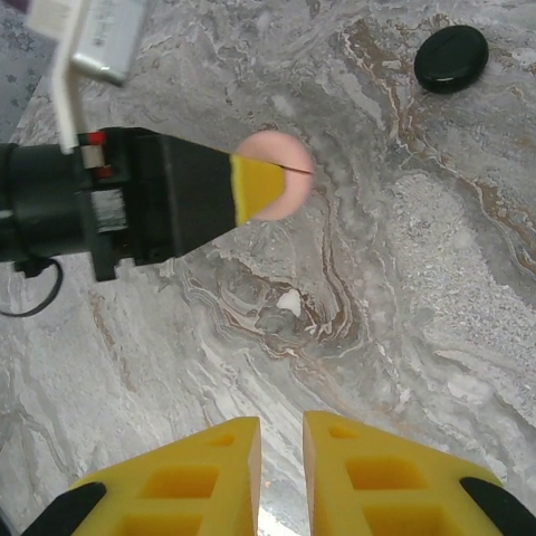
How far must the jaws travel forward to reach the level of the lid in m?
0.266 metres
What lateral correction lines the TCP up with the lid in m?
0.120 metres right
